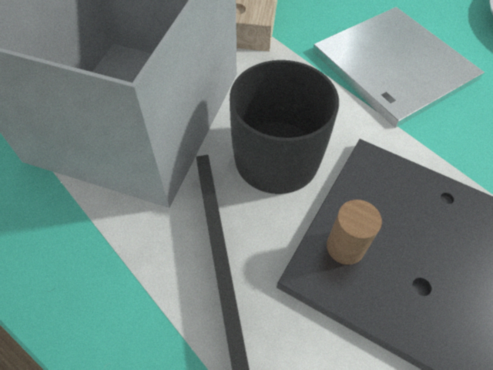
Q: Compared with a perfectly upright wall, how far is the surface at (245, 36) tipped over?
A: ~0°
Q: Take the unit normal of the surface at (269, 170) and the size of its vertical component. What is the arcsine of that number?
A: ~2°
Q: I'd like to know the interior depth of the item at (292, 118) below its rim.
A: ~55 mm
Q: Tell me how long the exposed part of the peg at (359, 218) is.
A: ~36 mm
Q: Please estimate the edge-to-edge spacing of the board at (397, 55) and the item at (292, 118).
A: ~59 mm
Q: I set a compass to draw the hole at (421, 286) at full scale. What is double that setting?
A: ~11 mm
